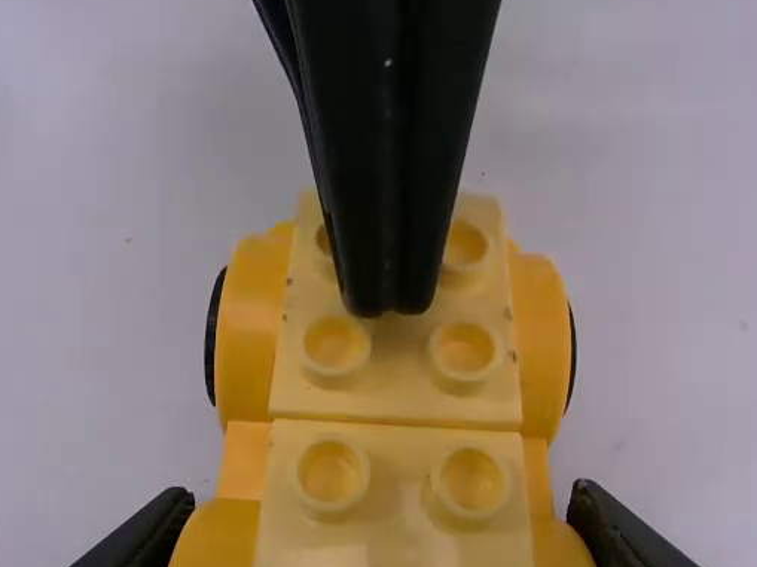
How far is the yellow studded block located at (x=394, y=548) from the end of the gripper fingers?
Distance is 3.3 cm.

